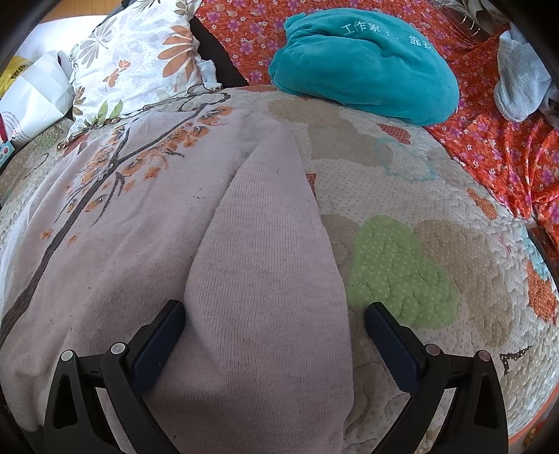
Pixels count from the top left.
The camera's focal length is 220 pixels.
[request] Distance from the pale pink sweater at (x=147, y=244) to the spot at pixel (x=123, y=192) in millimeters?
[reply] 95 mm
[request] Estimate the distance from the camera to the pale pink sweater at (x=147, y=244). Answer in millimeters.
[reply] 113 mm
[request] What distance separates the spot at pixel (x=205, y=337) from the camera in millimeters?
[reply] 82 mm
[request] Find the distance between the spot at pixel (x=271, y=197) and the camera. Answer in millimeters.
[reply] 127 mm
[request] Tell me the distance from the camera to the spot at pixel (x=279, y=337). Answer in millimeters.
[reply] 85 mm
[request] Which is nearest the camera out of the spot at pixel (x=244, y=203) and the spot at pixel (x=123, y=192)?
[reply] the spot at pixel (x=244, y=203)
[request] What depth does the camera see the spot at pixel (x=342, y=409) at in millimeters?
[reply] 71 mm
